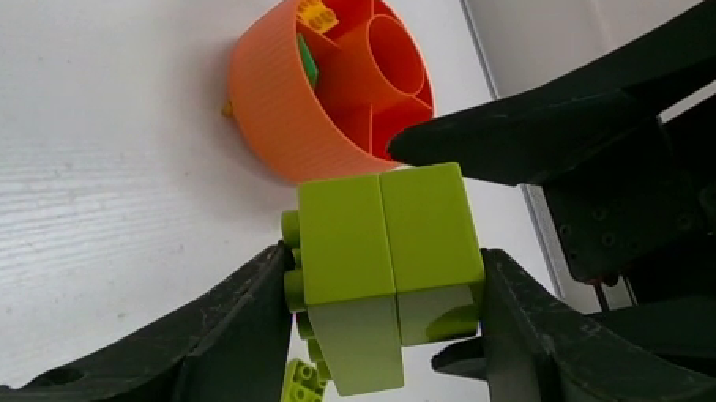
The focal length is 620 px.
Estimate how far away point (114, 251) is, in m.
0.36
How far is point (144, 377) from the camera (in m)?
0.07
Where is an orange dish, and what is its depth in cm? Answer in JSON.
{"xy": [331, 130], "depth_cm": 40.3}
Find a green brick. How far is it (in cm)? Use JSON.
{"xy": [429, 223], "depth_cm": 13.7}
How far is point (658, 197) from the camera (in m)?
0.20
